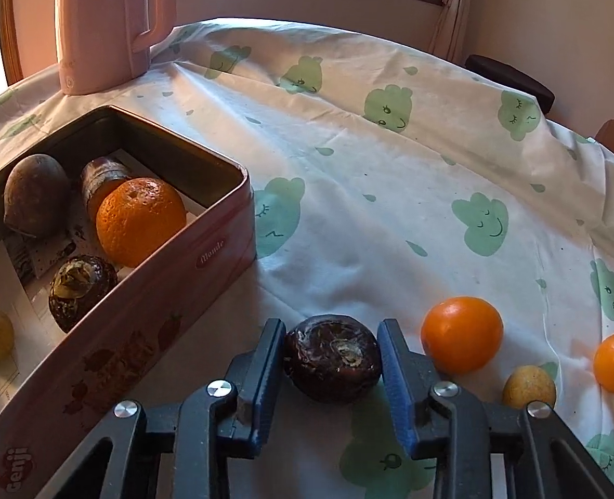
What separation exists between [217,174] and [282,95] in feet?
0.533

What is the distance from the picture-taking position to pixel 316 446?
103mm

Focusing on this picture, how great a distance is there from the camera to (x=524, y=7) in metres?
1.292

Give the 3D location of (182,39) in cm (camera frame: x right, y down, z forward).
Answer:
(-16.9, -27.5, 33.1)

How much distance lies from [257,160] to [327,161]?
0.049 metres

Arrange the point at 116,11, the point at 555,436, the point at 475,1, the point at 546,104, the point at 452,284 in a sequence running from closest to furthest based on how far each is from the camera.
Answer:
the point at 555,436 → the point at 452,284 → the point at 116,11 → the point at 546,104 → the point at 475,1

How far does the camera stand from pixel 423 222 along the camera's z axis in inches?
7.36

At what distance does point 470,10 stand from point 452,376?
2573mm

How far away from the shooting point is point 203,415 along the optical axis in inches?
2.68

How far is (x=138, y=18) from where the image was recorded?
273 millimetres

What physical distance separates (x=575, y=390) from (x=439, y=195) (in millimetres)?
157

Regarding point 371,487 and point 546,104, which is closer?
point 371,487

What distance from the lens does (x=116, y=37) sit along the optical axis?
0.879ft

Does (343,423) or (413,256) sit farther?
(413,256)

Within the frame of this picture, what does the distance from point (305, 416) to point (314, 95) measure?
0.874 ft

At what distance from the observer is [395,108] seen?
254 mm

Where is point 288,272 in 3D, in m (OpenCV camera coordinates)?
(-0.009, 0.011, 0.154)

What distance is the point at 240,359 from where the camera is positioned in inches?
3.84

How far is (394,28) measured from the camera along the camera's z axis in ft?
4.815

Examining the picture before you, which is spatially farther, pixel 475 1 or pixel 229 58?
pixel 475 1

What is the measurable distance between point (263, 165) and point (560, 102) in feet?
7.714

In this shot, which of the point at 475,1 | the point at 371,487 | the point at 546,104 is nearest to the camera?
the point at 371,487

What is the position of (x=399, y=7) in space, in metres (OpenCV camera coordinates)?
(0.492, -1.366, 1.362)
